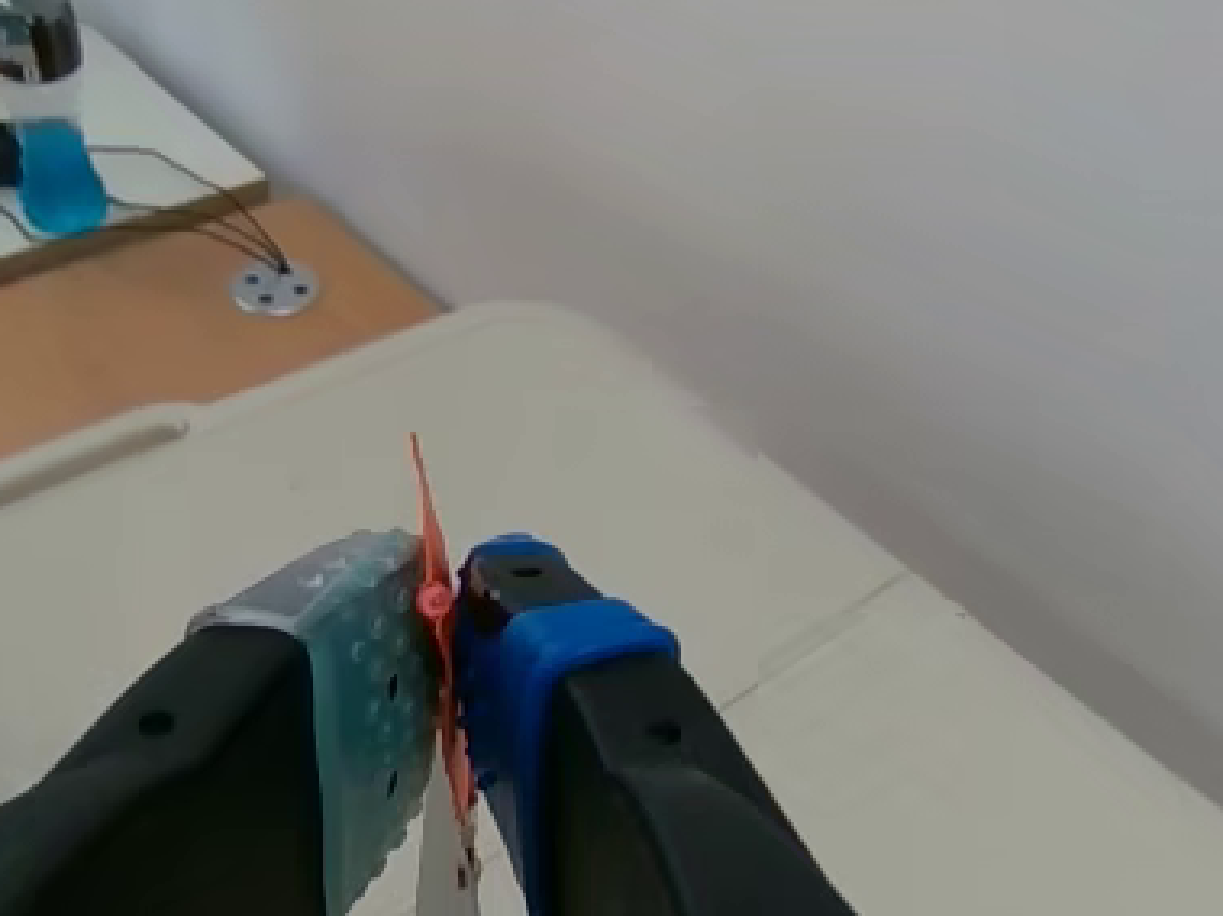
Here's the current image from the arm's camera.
Could the gripper sweep through the whole left half of the photo and hit the blue solution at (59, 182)?
yes
Treated as a south-up map, would the bottle at (24, 14) lie to the north of the blue solution?
no
